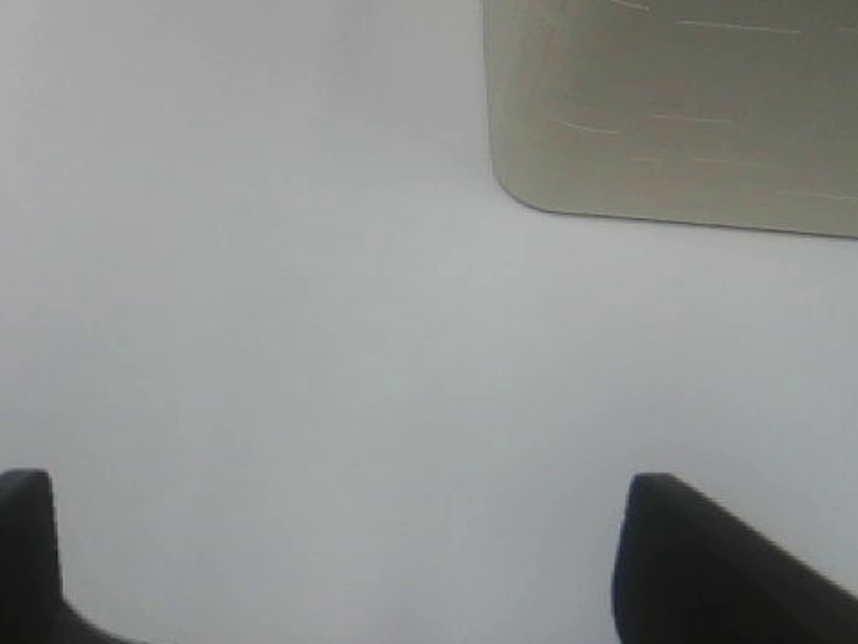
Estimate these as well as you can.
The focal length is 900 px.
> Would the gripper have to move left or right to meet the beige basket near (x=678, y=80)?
Right.
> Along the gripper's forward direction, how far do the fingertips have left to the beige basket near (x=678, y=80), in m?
0.284 m.
